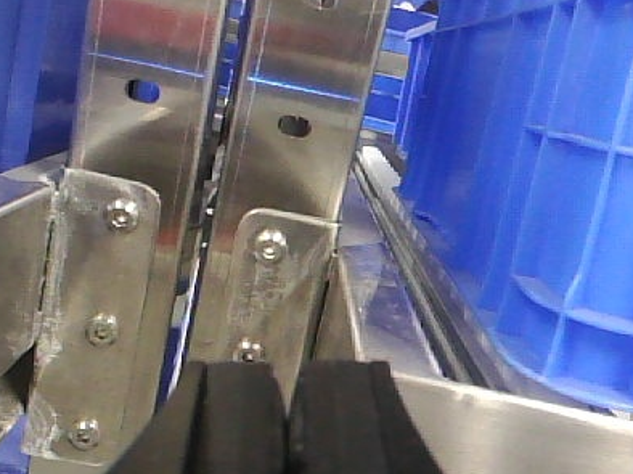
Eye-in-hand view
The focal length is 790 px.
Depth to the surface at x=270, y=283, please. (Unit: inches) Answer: Around 12.7 inches.
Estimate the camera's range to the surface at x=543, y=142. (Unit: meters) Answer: 0.296 meters or so.
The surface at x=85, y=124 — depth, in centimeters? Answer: The surface at x=85, y=124 sits about 29.3 centimeters away.
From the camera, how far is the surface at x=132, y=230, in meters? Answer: Its depth is about 0.306 meters.
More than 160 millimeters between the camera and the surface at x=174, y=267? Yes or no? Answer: yes
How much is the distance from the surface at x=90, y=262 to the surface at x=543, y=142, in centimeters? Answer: About 17.6 centimeters apart.
